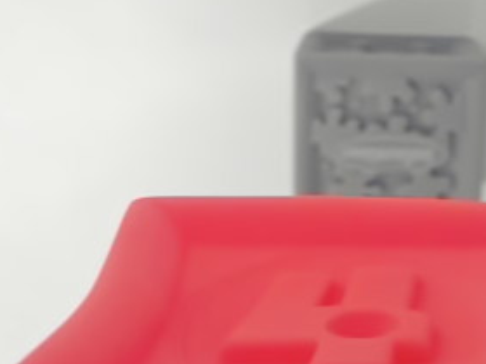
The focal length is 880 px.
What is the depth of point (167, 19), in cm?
29.8
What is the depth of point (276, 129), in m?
0.31
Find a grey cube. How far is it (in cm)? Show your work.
Position in the image: (391, 104)
Endpoints: (298, 112), (485, 116)
Size in the image = √((485 − 298)² + (116 − 112)²) = 187 px
Physical size ≈ 5.4 cm
Distance = focal length × physical size / size in the image = 880 × 5.4 / 187 = 25.4 cm
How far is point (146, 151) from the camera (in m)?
0.31
